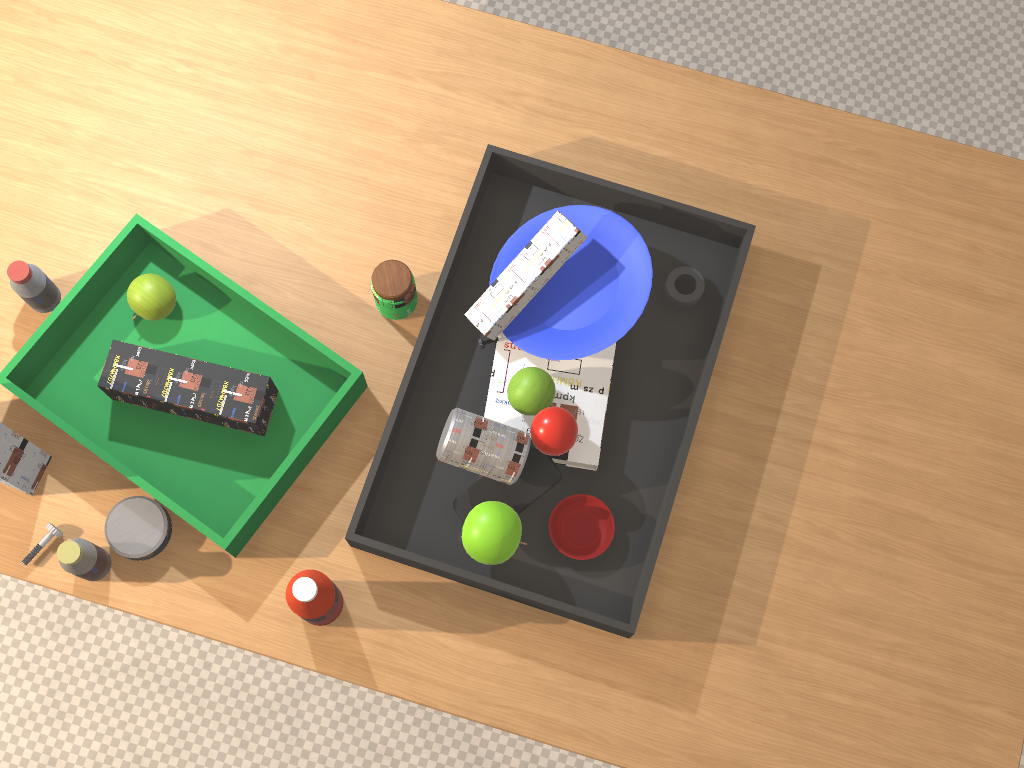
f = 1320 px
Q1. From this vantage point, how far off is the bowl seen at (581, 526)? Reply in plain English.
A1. Maybe 1.81 metres.

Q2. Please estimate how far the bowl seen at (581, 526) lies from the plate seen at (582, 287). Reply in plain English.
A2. That's roughly 0.33 metres.

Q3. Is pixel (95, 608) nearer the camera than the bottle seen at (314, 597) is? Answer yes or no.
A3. no

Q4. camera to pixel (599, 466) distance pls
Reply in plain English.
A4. Depth: 1.84 metres.

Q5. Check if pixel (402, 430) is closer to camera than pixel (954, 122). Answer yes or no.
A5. yes

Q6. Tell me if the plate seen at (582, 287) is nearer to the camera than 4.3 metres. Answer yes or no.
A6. yes

